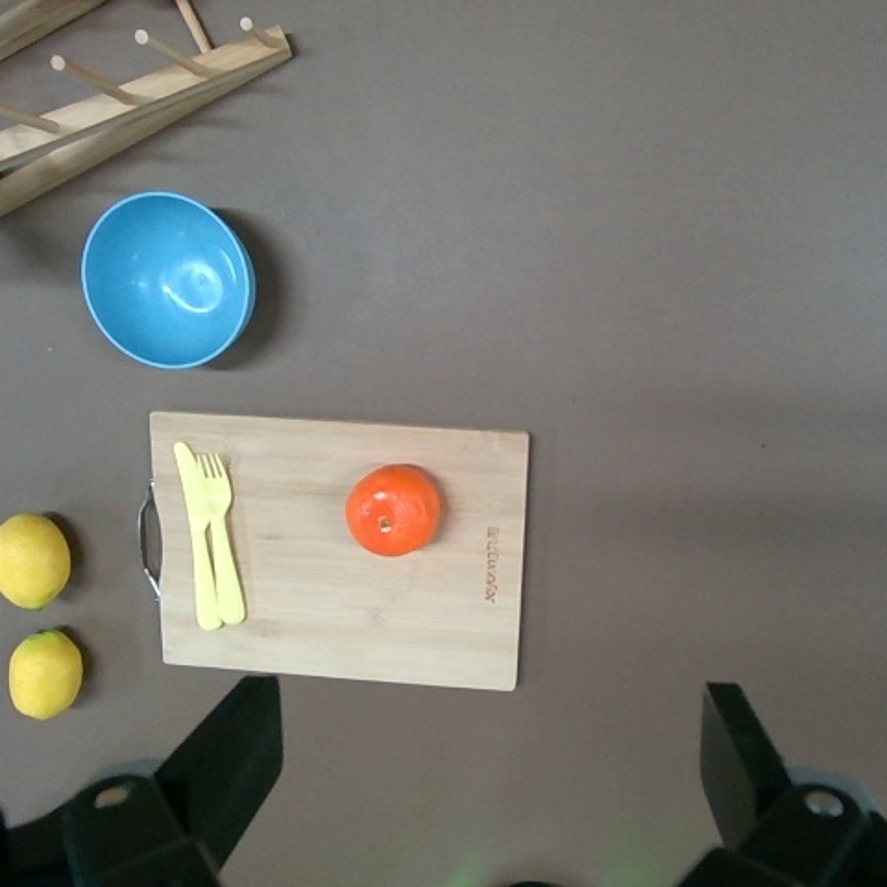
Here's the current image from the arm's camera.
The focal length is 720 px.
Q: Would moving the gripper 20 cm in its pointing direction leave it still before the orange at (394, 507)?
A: Yes.
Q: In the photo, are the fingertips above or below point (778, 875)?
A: Above.
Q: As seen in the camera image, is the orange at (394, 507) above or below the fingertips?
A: Above.
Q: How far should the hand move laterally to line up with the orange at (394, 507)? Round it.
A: Left 10 cm.
